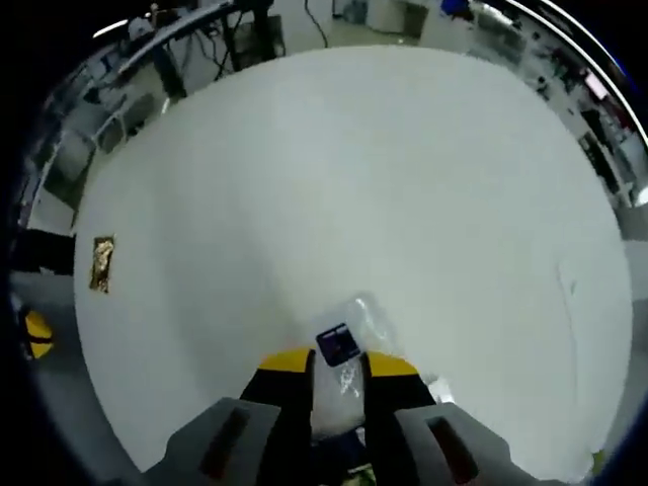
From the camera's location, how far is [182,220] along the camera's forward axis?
0.142 meters

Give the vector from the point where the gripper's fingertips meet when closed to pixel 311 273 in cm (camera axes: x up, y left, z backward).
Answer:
(4.2, 2.8, -0.7)

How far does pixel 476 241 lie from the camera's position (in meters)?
0.144

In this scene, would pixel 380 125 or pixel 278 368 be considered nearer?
pixel 278 368

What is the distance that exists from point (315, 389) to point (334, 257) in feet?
0.282

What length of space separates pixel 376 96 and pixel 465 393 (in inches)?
11.37

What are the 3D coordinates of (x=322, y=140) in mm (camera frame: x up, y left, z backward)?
(96, 13, -164)

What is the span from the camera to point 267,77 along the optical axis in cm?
19.9

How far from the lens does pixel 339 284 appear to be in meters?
0.133

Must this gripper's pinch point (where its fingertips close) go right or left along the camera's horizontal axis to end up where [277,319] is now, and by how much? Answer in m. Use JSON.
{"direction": "left", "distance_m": 0.048}

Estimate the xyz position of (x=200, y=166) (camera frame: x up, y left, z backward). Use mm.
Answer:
(80, 126, -157)

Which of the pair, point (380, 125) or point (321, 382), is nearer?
point (321, 382)

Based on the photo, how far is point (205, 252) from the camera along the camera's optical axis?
13.6 centimetres

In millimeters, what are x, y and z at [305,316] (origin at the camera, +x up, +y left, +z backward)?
(-39, 20, -127)

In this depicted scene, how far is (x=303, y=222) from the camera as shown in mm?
143

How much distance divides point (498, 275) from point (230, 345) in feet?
0.673

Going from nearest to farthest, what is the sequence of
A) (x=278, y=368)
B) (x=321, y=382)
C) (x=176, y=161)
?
(x=278, y=368)
(x=321, y=382)
(x=176, y=161)

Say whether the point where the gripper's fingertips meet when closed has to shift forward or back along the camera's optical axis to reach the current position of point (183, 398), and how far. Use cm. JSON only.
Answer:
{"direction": "back", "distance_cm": 2.3}

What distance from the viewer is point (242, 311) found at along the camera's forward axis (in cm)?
12.6

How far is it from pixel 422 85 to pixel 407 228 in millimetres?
222

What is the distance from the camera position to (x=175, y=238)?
0.453 ft

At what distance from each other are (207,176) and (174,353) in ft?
0.486

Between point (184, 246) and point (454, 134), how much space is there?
272 millimetres

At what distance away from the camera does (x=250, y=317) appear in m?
0.125

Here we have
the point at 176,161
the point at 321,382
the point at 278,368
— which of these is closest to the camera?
the point at 278,368

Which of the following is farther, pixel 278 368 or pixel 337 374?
pixel 337 374

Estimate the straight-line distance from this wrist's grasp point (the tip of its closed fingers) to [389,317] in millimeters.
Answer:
26
